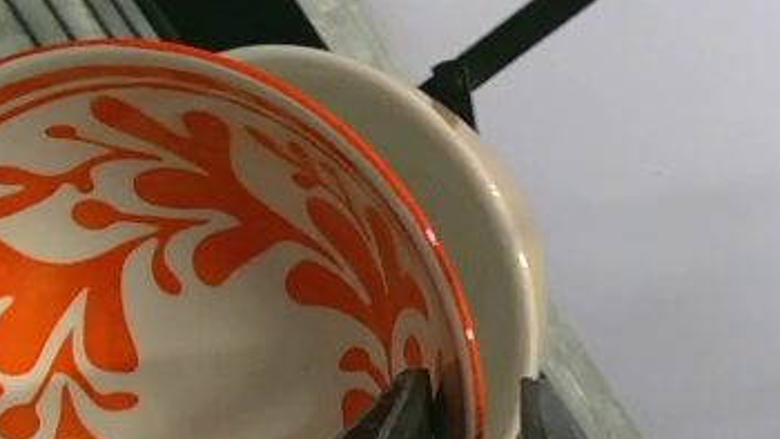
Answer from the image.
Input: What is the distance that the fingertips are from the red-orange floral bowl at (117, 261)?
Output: 2.8 in.
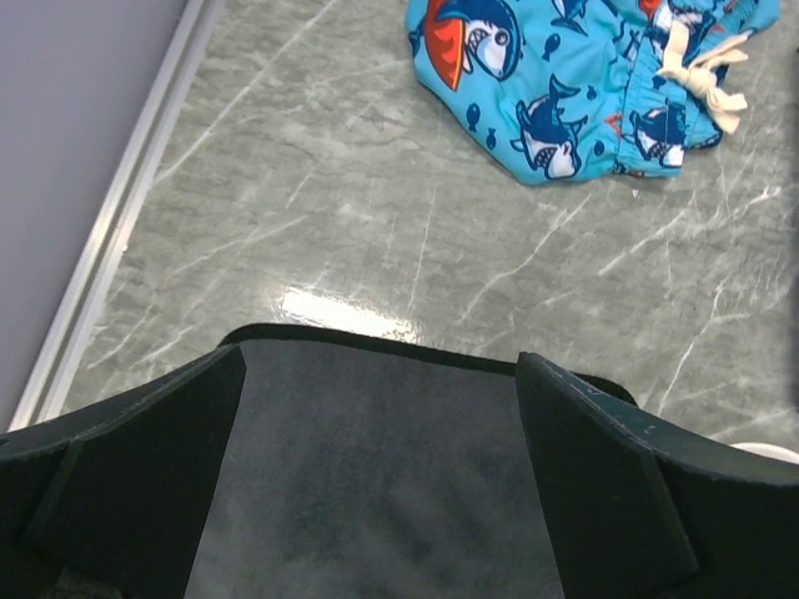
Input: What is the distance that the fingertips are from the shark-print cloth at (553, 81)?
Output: 10.5 in.
